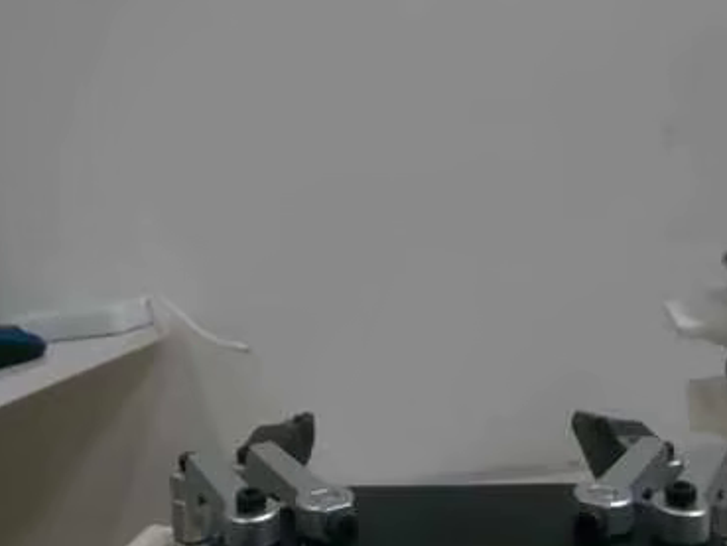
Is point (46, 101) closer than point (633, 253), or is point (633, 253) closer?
point (633, 253)

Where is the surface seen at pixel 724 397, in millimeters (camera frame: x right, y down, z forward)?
(215, 74, 371)

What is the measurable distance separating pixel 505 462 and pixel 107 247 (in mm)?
488

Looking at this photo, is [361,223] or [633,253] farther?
[361,223]

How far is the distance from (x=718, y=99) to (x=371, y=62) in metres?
0.339

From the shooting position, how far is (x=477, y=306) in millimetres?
656

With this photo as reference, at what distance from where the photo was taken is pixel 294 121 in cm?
68.2

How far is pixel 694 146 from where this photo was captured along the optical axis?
0.604 m

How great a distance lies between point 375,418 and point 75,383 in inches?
13.57

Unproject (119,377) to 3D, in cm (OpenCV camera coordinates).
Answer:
(-27.1, 11.7, 74.3)

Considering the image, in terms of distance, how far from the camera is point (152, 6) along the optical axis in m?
0.707

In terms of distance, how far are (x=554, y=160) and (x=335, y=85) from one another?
234 millimetres

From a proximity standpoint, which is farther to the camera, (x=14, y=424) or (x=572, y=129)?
(x=14, y=424)

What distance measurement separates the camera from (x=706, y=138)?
601 mm

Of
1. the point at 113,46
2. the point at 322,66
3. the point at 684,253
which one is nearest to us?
the point at 684,253

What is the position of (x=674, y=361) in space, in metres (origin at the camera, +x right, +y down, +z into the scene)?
(0.308, 0.087, 0.621)

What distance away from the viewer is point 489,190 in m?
0.646

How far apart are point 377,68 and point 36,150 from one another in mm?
392

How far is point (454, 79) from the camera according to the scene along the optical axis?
64.6 cm

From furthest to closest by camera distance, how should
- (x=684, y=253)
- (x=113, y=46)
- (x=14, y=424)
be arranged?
(x=14, y=424) > (x=113, y=46) > (x=684, y=253)

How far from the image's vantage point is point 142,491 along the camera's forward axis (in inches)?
29.51

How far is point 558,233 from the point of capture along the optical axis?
63.4 cm

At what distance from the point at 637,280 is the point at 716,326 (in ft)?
0.923
